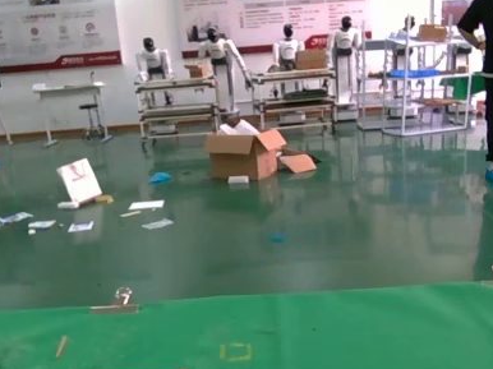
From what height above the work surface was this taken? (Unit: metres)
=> 0.35 m.
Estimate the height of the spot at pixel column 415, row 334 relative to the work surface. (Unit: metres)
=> 0.00 m.
